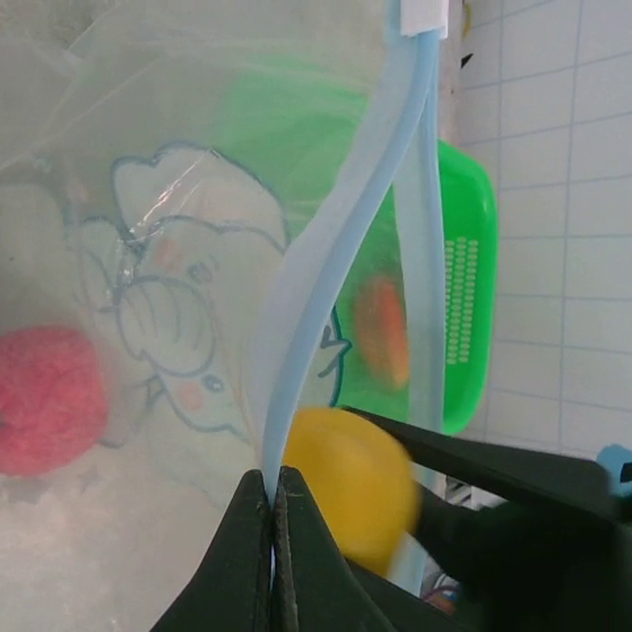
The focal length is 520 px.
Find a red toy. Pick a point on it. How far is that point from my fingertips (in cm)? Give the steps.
Where the fingertips would meet: pixel (271, 496), depth ≈ 9.6 cm
Red toy: pixel (29, 402), depth ≈ 28.5 cm
Ahead = object depth - fingertip depth = 28.5 - 9.6 = 18.9 cm
Right of the fingertips ≈ -13.2 cm
Down from the fingertips ≈ 1.3 cm
Distance = sqrt(ahead^2 + right^2 + down^2) = sqrt(18.9^2 + (-13.2)^2 + 1.3^2) = 23.1 cm
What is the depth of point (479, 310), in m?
0.537
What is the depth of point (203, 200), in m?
0.353
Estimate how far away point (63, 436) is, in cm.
29.7
